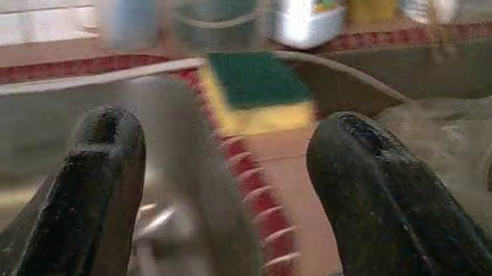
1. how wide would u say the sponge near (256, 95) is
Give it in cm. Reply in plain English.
A gripper closing on the sponge near (256, 95) needs an opening of about 8.0 cm.
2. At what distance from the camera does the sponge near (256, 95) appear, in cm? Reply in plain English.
The sponge near (256, 95) is at a depth of 35.2 cm.
